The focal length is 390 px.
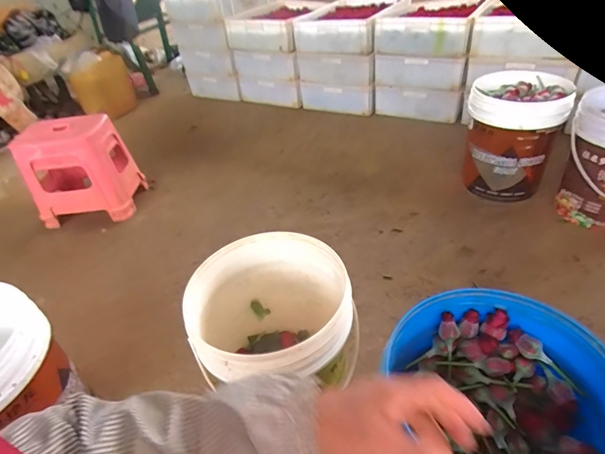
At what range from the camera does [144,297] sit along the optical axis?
1244 millimetres

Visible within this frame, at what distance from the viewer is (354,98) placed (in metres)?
2.035

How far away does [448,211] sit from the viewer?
139.3cm

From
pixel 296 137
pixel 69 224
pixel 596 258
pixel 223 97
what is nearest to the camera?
pixel 596 258

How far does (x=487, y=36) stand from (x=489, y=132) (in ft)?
2.006

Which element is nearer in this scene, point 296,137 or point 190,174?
point 190,174

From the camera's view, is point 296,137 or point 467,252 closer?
point 467,252

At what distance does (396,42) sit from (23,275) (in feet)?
5.696

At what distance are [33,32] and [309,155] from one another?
1692 mm

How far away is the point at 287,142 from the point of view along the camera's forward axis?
1.871 metres

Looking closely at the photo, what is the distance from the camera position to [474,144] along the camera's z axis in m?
1.314

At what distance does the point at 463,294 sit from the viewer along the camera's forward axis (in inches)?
25.35

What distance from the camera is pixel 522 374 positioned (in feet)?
1.991

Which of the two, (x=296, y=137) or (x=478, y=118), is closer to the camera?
(x=478, y=118)

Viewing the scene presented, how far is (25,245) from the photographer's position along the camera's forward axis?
1436 millimetres

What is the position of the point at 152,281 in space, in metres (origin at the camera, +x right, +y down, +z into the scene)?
(-0.499, 0.180, 1.282)

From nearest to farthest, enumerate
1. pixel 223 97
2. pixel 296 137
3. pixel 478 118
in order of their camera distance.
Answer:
pixel 478 118, pixel 296 137, pixel 223 97

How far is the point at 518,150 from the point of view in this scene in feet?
4.117

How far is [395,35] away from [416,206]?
0.834 metres

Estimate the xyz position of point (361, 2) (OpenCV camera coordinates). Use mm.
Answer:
(338, -1293, 2217)

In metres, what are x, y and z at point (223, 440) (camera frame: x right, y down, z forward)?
(-0.062, 0.169, 0.305)

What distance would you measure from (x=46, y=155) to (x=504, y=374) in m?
1.461

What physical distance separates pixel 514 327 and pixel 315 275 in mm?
393
